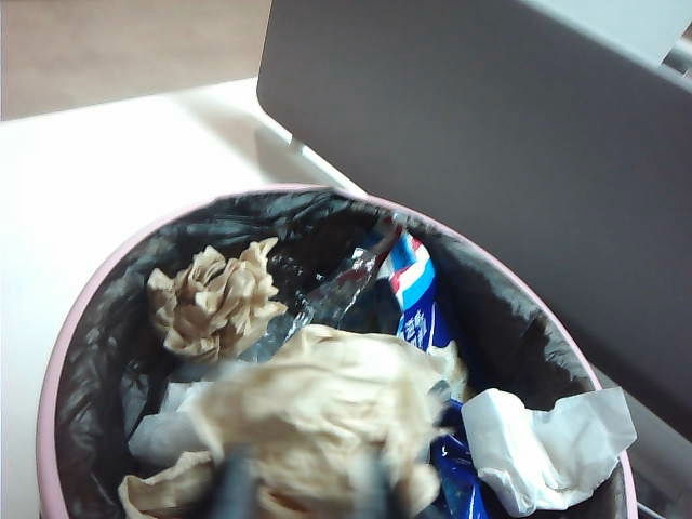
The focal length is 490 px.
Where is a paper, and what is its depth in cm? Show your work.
Position in the image: (544, 460)
Endpoints: (473, 458), (634, 431)
Size in the image = sqrt((634 - 473)**2 + (458 - 431)**2) = 163 px
True size ~ 6.9 cm
Depth = focal length * true size / size in the image = 490 * 6.9 / 163 = 20.7 cm
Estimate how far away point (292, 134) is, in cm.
78.8
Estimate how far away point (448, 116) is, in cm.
60.3
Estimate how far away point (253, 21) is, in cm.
305.4
